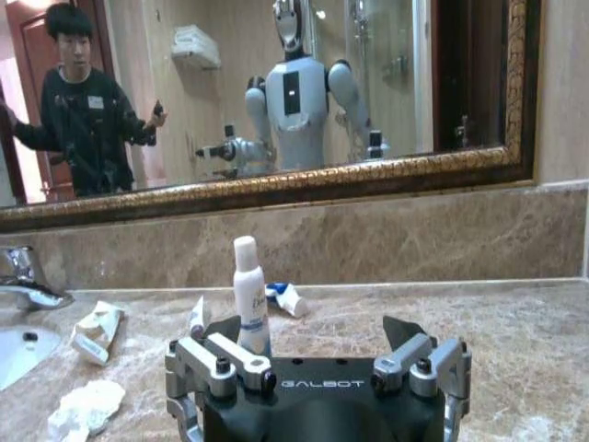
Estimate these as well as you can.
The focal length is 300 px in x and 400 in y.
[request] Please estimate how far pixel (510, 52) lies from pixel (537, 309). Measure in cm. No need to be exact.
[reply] About 29 cm.
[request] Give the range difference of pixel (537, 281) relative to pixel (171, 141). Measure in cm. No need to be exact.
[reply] About -174 cm.
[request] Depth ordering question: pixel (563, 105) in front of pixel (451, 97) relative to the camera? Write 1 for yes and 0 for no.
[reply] 1
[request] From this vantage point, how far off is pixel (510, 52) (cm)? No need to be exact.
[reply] About 45 cm.
